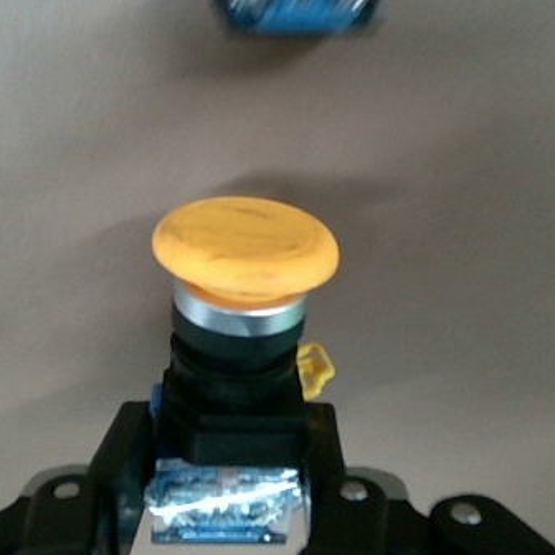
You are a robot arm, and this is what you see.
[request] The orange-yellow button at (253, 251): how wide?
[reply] 4 centimetres.
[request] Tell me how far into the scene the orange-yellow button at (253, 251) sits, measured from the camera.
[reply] 13 centimetres.
